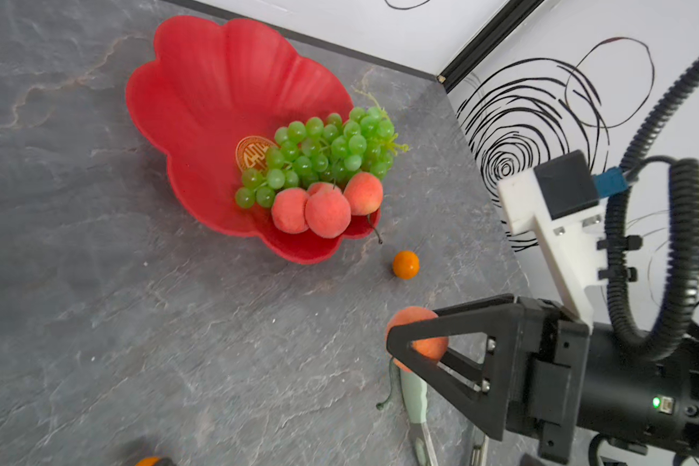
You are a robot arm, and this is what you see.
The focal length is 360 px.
Prompt: Does the peach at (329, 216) exceed the width that fits between gripper fingers opened to 2cm? Reply YES or NO.
Response: YES

Prompt: To drag the red fruit bowl at (229, 83) across to the small orange at (404, 265), does it go up or down in the image?
Response: down

Prompt: The small orange at (404, 265) doesn't move. Which way, right or left, does the red fruit bowl at (229, 83) need to travel in the image to reach it?
Response: right

Prompt: Down or up in the picture: which way must the peach go to end up at the red fruit bowl at (229, 83)?
Response: up

